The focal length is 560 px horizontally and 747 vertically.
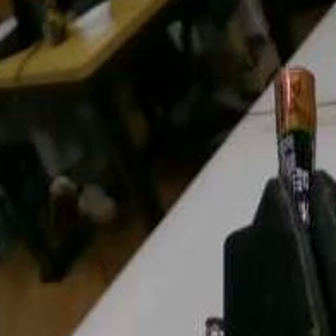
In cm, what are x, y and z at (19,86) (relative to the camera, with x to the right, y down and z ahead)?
(-39.0, -16.2, 155.7)

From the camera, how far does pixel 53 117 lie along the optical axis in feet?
6.716

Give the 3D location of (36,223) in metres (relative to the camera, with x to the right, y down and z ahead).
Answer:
(-0.484, 0.158, 2.160)

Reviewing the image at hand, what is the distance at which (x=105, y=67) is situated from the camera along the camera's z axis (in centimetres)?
135.3

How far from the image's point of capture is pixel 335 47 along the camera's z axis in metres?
0.701

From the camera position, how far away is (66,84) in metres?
1.390

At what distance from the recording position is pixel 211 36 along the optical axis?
2.309m

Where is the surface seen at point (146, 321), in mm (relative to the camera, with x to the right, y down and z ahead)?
(-19, 104, 507)

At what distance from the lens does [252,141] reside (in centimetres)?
63.6

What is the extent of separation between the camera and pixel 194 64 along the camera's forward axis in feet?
7.436

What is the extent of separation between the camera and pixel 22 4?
161.2 cm

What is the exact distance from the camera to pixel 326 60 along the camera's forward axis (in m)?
0.684
